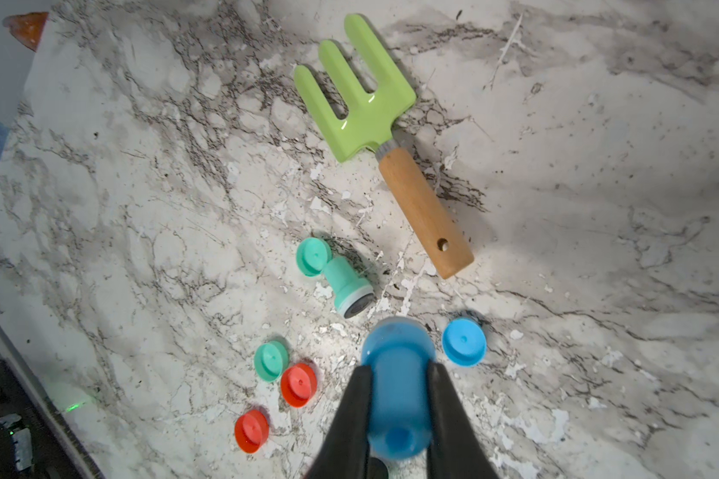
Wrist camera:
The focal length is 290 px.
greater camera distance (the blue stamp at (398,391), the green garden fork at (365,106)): green garden fork
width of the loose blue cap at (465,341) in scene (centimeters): 3
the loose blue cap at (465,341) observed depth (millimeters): 180
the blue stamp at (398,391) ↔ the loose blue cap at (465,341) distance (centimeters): 11
